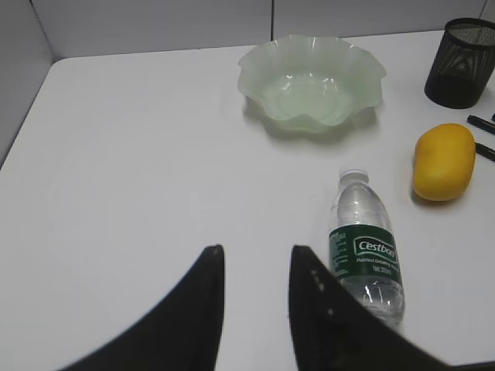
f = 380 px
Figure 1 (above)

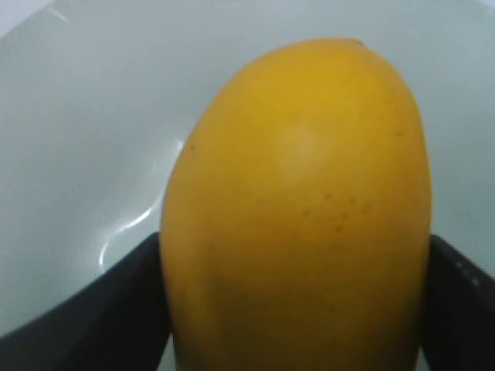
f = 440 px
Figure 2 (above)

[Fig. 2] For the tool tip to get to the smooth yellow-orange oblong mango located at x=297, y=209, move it 0.0 centimetres to the right, 3.4 centimetres up and 3.1 centimetres back.
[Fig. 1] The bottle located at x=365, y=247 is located 24.9 centimetres from the end effector's fingertips.
